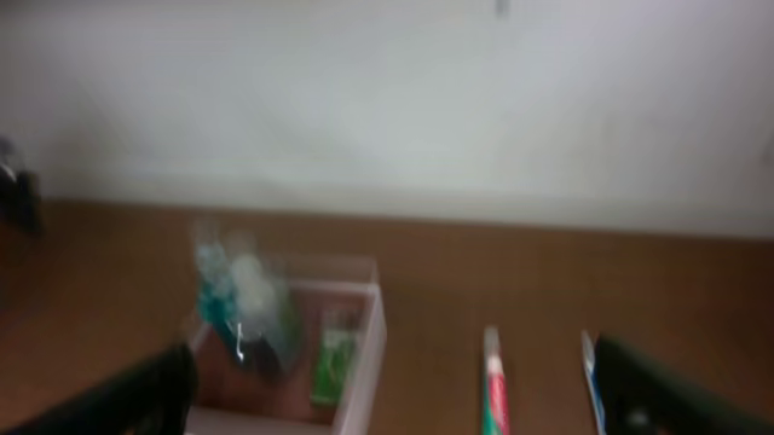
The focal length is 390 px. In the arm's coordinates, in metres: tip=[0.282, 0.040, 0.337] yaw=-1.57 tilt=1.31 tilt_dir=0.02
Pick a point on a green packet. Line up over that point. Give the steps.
Green packet: pixel (340, 332)
Spot straight below the gripper: below the image
Error right in the image ≈ -0.088 m
Error up in the image ≈ 0.236 m
Image right, in the arm's axes = (cos(yaw), sin(yaw)) = (cos(-1.57), sin(-1.57)) = (0.001, -1.000)
Image up, in the arm's axes = (-sin(yaw), cos(yaw)) = (1.000, 0.001)
Move = error right × image right + error up × image up = -0.088 × (0.001, -1.000) + 0.236 × (1.000, 0.001) = (0.236, 0.088) m
New position = tip + move = (0.282, 0.040) + (0.236, 0.088) = (0.518, 0.128) m
Distance to move = √(0.236² + 0.088²) = 0.252 m
Lined up already (within 0.02 m)? 0.252 ≥ 0.02, so no
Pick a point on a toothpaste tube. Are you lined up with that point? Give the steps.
Toothpaste tube: pixel (496, 399)
Spot straight below the gripper: below the image
Error right in the image ≈ 0.086 m
Error up in the image ≈ 0.145 m
Image right, in the arm's axes = (cos(yaw), sin(yaw)) = (cos(-1.57), sin(-1.57)) = (0.001, -1.000)
Image up, in the arm's axes = (-sin(yaw), cos(yaw)) = (1.000, 0.001)
Move = error right × image right + error up × image up = 0.086 × (0.001, -1.000) + 0.145 × (1.000, 0.001) = (0.145, -0.086) m
New position = tip + move = (0.282, 0.040) + (0.145, -0.086) = (0.427, -0.046) m
Distance to move = √(0.145² + (-0.086)²) = 0.169 m
Lined up (within 0.02 m)? 0.169 ≥ 0.02, so no
